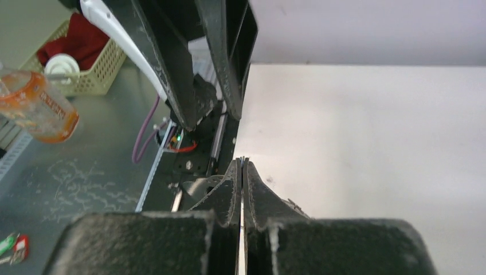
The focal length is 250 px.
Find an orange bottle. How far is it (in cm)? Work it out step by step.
Location: (34, 105)
Edge pixels: (17, 124), (48, 82)
Size in pixels = sqrt((48 - 17)**2 + (124 - 82)**2) = 52 px
True size ~ 10.5 cm
Depth = focal length * true size / size in pixels = 250 * 10.5 / 52 = 50.5 cm
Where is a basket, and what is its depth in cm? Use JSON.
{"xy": [91, 82], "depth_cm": 62.2}
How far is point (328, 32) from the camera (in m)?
0.639
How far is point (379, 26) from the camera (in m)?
0.606
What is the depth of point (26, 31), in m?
0.949
